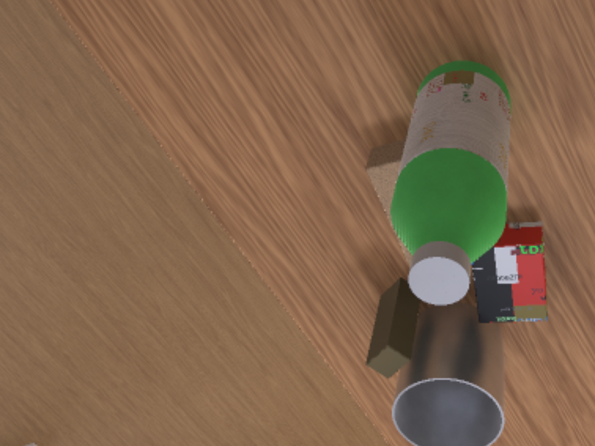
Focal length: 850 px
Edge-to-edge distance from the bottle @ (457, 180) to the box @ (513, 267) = 6.5 centimeters
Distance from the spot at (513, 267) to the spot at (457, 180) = 18.0 centimeters
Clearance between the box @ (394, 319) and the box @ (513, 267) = 4.5 centimeters
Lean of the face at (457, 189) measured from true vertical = 26°
